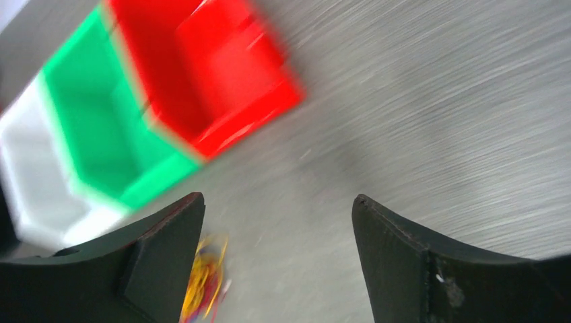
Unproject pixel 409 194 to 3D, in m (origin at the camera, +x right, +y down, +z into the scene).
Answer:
(0.107, 0.025, 0.244)

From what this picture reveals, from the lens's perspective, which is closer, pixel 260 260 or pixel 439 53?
pixel 439 53

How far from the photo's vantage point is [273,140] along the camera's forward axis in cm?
29.2

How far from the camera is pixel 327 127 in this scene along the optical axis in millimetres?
270

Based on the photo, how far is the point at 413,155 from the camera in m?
0.242

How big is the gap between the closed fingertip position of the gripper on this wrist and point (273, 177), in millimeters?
144

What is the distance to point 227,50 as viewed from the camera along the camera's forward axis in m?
0.308

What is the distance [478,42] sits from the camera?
222mm

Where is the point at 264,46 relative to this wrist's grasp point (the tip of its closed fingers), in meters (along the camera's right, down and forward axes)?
(-0.010, -0.107, 0.069)

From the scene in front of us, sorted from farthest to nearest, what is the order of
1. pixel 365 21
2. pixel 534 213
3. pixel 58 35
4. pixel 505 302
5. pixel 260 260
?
pixel 58 35
pixel 260 260
pixel 365 21
pixel 534 213
pixel 505 302

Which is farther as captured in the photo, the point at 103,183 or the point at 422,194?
the point at 103,183

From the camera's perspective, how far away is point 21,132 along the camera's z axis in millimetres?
374

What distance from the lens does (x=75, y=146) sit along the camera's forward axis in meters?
0.309

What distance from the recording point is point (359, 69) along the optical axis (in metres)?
0.258

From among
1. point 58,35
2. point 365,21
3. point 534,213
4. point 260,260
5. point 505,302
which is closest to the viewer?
point 505,302

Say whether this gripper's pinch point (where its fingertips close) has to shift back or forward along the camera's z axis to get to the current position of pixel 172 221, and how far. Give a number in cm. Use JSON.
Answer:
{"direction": "back", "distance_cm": 4.1}

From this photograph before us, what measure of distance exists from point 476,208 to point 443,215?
0.024m

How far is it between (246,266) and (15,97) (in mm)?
492

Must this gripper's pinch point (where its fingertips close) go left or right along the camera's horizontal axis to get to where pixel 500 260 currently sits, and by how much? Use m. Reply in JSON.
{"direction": "right", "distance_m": 0.051}

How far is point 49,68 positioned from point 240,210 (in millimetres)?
257

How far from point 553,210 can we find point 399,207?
4.04 inches

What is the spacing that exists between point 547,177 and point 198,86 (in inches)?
12.62

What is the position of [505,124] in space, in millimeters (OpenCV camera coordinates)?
(168, -30, 216)

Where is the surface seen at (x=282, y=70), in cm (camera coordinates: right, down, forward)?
(0.0, -7.5, 23.2)

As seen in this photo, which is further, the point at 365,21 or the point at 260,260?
the point at 260,260

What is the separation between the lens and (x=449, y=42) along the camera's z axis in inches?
9.03

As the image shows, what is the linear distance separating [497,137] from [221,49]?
0.875 feet
